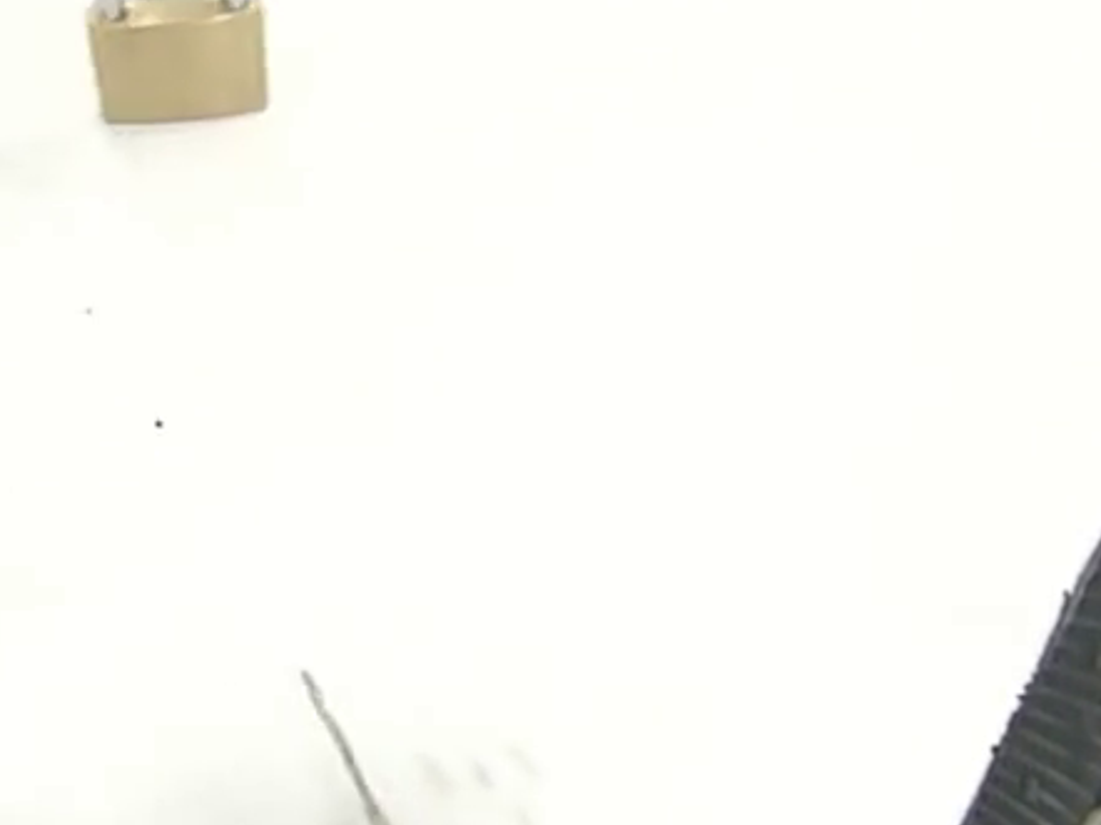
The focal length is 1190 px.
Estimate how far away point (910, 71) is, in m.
0.36
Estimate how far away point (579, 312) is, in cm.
29.9
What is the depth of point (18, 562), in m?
0.25
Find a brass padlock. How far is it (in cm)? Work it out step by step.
Pixel: (165, 48)
Edge pixels: (89, 9), (259, 1)
Size in pixels = sqrt((259 - 89)^2 + (9 - 1)^2) = 170 px
Actual size ≈ 4.4 cm
Distance from the camera = focal length * actual size / size in pixels = 1190 * 4.4 / 170 = 30.8 cm
